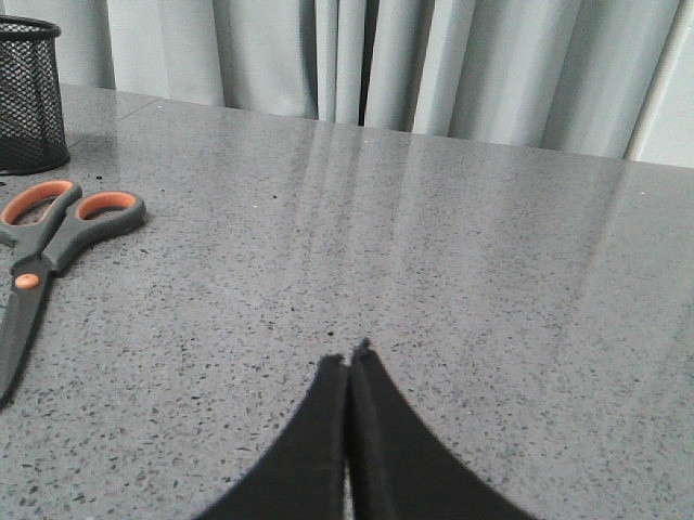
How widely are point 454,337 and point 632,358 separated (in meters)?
0.091

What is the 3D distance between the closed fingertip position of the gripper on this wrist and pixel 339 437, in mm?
37

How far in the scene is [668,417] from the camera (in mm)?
235

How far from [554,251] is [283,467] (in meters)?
0.342

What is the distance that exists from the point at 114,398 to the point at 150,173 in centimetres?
25.2

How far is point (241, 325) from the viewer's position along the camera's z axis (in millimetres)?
257

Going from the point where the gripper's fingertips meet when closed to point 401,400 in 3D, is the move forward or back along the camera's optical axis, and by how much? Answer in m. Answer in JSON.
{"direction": "back", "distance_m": 0.026}

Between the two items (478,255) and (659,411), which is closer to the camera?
(659,411)

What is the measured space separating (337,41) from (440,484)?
0.618 m

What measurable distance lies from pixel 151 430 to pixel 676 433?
0.699 ft

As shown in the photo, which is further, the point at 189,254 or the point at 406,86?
the point at 406,86

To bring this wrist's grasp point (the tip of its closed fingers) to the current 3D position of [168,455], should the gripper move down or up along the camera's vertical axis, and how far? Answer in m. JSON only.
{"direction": "down", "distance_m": 0.040}

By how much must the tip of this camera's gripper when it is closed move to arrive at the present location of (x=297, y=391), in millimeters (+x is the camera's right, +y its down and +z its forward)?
(-23, 28, 105)

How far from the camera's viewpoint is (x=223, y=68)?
25.65 inches

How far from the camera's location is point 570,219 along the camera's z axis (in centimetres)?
43.9

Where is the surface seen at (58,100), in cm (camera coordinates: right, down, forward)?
(-22.0, -11.1, 40.2)

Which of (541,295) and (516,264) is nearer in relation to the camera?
(541,295)

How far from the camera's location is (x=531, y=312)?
0.981 ft

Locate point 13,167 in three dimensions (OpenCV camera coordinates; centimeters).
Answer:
(-24.2, -5.8, 38.4)

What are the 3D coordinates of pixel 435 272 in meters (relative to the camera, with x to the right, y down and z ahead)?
(0.052, 0.015, 0.328)

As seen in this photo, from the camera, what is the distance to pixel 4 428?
7.42 inches

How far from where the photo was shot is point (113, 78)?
65.9 cm

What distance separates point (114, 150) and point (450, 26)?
0.387 m

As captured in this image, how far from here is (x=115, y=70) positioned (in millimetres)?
640

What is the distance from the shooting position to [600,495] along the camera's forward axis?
0.193 metres

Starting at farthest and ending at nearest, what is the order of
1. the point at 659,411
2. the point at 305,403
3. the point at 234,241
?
the point at 234,241, the point at 659,411, the point at 305,403

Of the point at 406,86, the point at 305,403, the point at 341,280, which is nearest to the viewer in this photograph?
the point at 305,403
